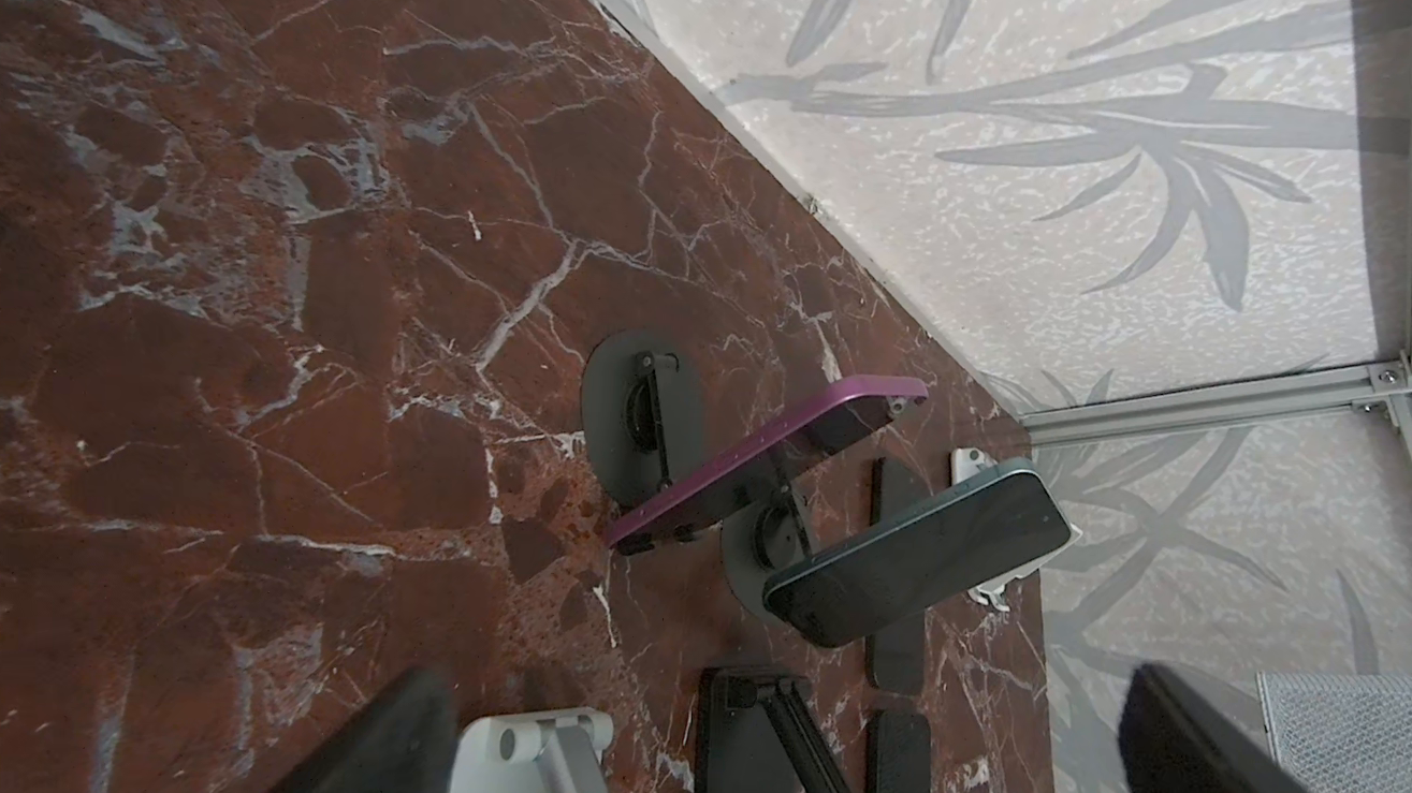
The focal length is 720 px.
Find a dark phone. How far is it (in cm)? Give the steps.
Position in the image: (988, 525)
Edge pixels: (781, 618), (1050, 496)
Apparent size = sqrt((1050 - 781)^2 + (618 - 496)^2) = 295 px
Actual size: about 14.6 cm
Depth = focal length * actual size / apparent size = 720 * 14.6 / 295 = 35.6 cm
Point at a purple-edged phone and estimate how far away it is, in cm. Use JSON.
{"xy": [859, 404], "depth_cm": 26.9}
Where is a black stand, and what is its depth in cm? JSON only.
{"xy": [759, 735], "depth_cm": 37.6}
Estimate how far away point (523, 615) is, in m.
0.29
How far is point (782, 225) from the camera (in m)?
0.51
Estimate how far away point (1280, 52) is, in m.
0.44
